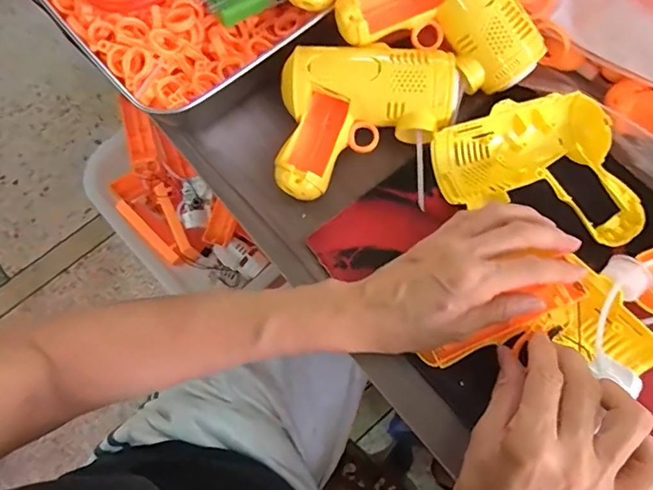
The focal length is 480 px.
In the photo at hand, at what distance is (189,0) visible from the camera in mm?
390

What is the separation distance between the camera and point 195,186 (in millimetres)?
634

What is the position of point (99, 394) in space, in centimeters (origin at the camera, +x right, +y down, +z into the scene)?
(-14.0, 9.2, 30.7)

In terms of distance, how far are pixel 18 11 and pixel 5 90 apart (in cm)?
22.7

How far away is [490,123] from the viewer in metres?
0.366

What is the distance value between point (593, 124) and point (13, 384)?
0.414 metres

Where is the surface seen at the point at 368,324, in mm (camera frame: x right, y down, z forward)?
(27, 50, 302)

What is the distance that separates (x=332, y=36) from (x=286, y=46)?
0.040 meters

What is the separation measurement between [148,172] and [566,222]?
1.703 feet

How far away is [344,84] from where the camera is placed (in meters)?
0.359

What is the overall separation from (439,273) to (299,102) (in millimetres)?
172

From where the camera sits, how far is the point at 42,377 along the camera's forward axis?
0.878ft

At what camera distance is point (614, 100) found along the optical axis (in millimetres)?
364

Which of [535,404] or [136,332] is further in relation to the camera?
[136,332]

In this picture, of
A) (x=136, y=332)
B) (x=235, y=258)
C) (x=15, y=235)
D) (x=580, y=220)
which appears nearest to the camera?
(x=136, y=332)

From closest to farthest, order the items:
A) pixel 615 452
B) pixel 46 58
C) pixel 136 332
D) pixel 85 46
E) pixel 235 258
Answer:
1. pixel 615 452
2. pixel 136 332
3. pixel 85 46
4. pixel 235 258
5. pixel 46 58

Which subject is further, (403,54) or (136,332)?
(403,54)

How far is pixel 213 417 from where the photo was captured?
1.458ft

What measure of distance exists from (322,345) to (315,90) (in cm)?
19.0

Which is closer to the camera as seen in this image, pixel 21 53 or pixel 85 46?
pixel 85 46

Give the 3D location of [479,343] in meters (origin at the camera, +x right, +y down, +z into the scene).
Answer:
(0.103, 0.066, 0.317)

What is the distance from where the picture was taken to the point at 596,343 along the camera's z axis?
302 mm

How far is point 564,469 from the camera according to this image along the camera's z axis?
0.234 m
